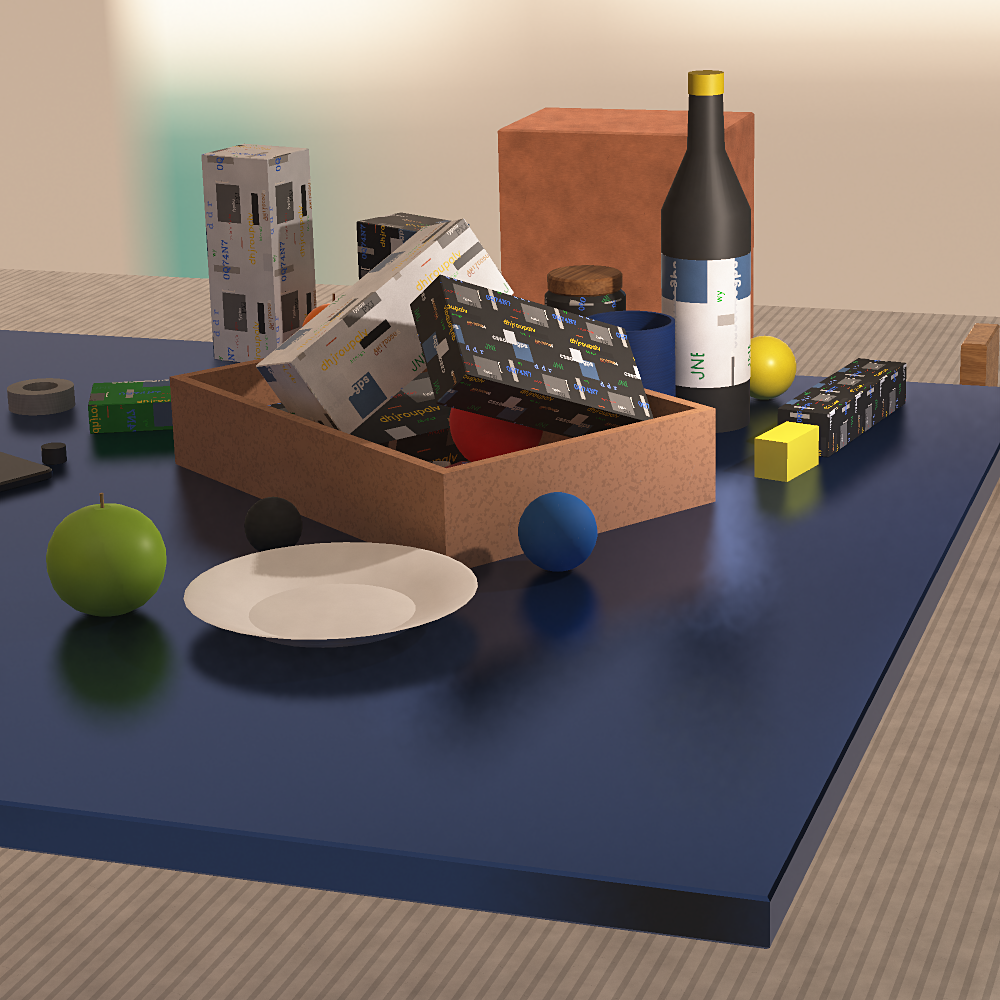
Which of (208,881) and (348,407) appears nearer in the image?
(348,407)

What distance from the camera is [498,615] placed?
5.469 ft

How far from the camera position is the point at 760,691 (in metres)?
1.522

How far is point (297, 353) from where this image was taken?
186.1 centimetres

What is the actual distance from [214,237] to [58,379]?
216 mm

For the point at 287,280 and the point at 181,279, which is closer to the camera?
the point at 287,280

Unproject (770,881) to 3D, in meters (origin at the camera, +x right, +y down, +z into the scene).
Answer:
(0.140, 0.198, 1.270)

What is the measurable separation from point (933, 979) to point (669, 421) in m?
1.400

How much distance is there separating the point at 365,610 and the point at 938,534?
44.2 cm

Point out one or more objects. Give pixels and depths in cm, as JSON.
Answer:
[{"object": "box", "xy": [526, 361], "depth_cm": 183.0}]

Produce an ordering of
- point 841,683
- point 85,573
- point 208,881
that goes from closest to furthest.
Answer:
point 841,683 < point 85,573 < point 208,881

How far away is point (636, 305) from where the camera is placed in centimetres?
475.4

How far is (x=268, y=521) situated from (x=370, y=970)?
142.5cm

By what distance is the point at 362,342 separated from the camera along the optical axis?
187.8cm

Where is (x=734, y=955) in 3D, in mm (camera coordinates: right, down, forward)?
(297, 576, 3096)

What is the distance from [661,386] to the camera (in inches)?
79.42

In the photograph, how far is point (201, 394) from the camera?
6.502 feet

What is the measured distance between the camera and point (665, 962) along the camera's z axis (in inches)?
121.38
